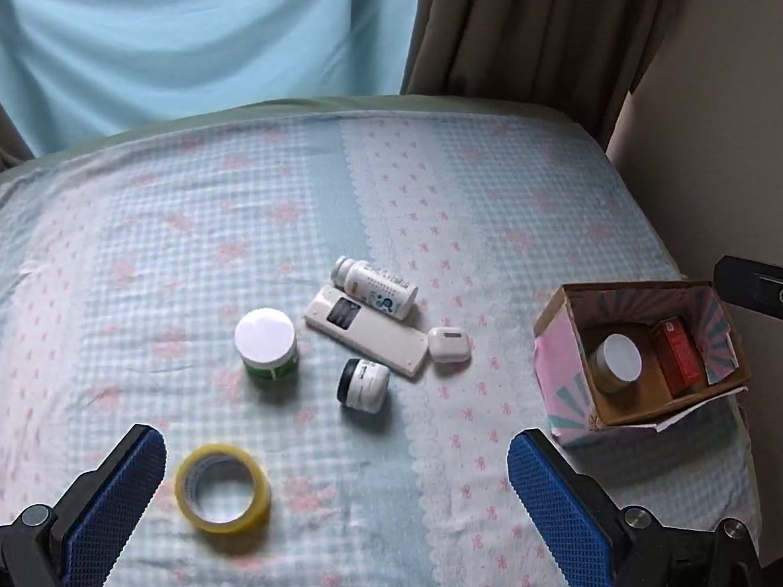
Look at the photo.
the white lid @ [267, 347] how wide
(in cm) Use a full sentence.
The true width of the white lid @ [267, 347] is 7 cm.
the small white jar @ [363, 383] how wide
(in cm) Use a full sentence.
The true width of the small white jar @ [363, 383] is 5 cm.
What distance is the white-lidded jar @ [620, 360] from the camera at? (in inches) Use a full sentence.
The estimated depth of the white-lidded jar @ [620, 360] from the camera is 17 in.
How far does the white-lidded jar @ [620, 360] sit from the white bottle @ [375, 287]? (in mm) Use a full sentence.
The white bottle @ [375, 287] and the white-lidded jar @ [620, 360] are 335 mm apart.
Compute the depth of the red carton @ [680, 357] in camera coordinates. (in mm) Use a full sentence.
Seen from the camera, the red carton @ [680, 357] lies at a depth of 425 mm.
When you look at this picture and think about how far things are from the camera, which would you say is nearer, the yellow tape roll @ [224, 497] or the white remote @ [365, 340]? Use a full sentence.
Between the yellow tape roll @ [224, 497] and the white remote @ [365, 340], the lens is nearest to the yellow tape roll.
